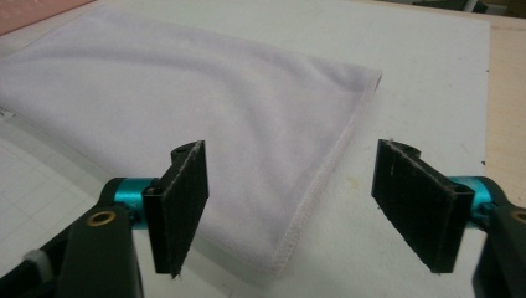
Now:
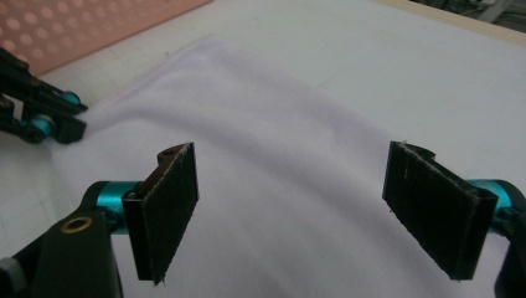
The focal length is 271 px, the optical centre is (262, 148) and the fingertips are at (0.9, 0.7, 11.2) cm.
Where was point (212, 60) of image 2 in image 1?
[104, 20]
